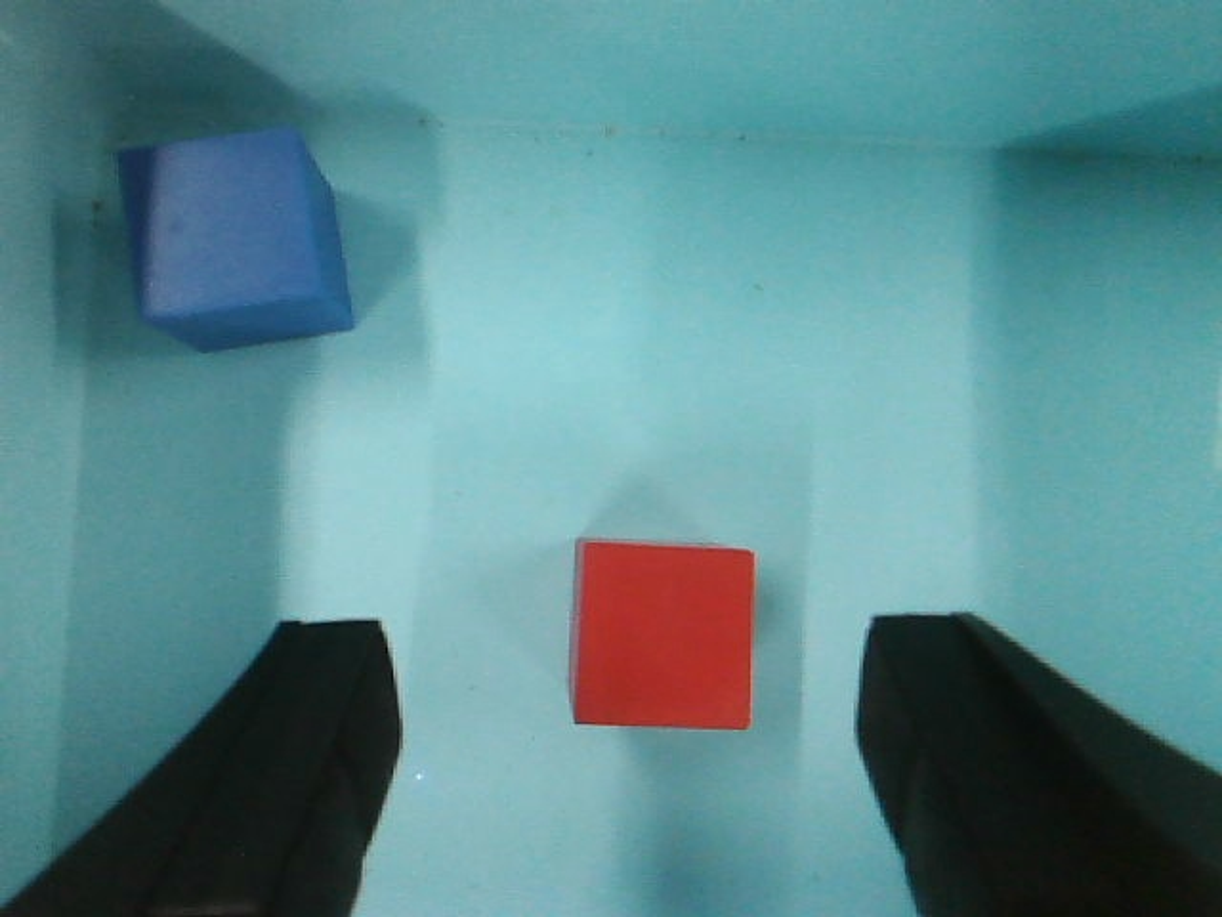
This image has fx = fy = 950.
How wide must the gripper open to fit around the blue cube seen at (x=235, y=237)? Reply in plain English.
The span of the blue cube seen at (x=235, y=237) from edge to edge is 43 millimetres.
